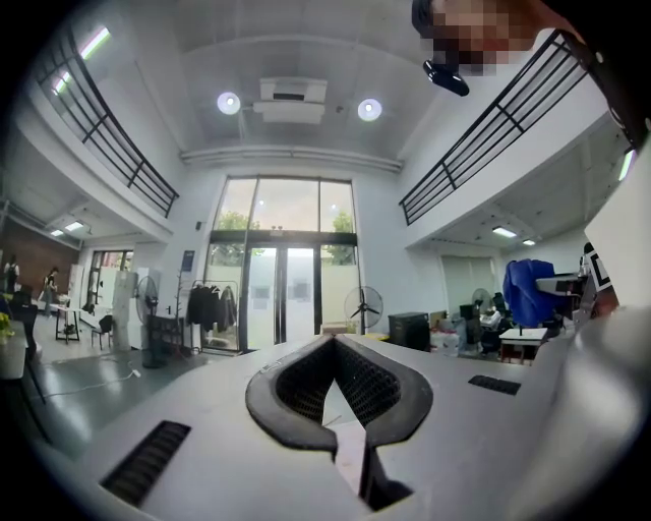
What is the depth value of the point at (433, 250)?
Its depth is about 3.85 meters.
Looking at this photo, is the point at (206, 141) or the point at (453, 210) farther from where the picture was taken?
It's the point at (206, 141).
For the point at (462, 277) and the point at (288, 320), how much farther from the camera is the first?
About 0.84 meters further away.
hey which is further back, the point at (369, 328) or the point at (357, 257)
Farther: the point at (357, 257)
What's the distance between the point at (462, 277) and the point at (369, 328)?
3.48 meters
